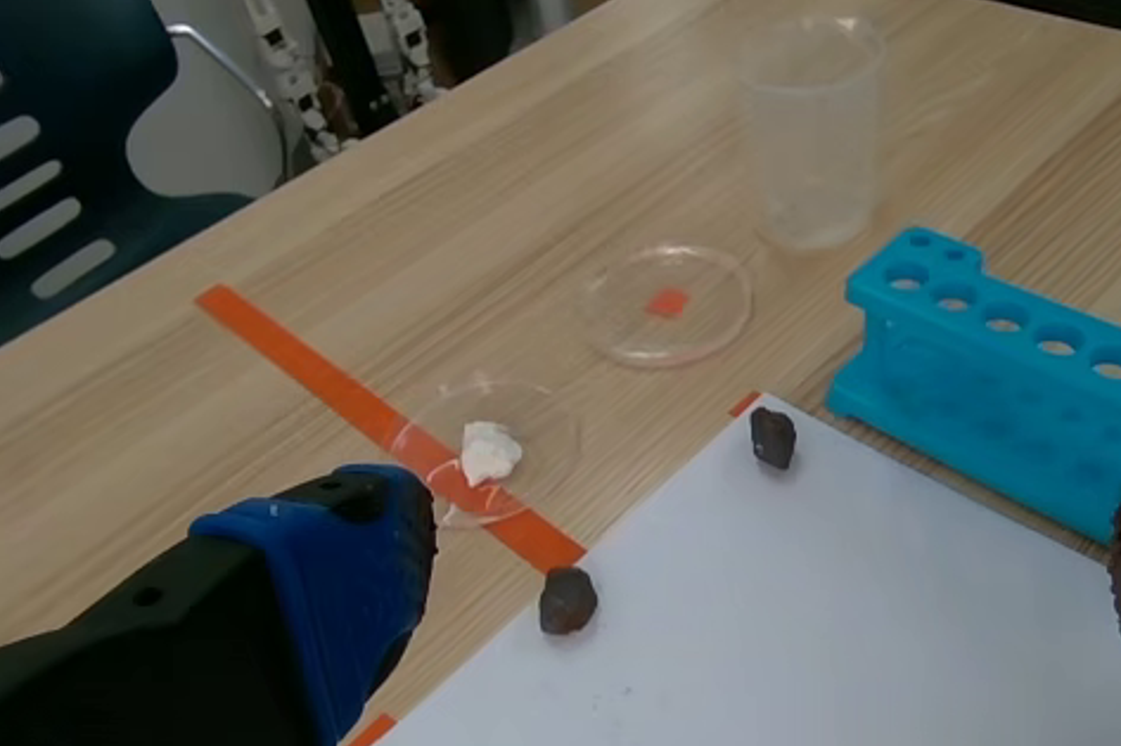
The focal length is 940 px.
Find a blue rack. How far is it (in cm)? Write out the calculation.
Position in the image: (1043, 399)
Edges: (980, 480), (1062, 307)
Span in the image = sqrt((1062 - 980)^2 + (480 - 307)^2) = 191 px
True span: about 7.4 cm
Depth = focal length * true span / span in the image = 940 * 7.4 / 191 = 36.4 cm
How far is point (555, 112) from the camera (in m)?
0.64
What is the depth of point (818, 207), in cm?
48.9
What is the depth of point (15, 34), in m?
0.95
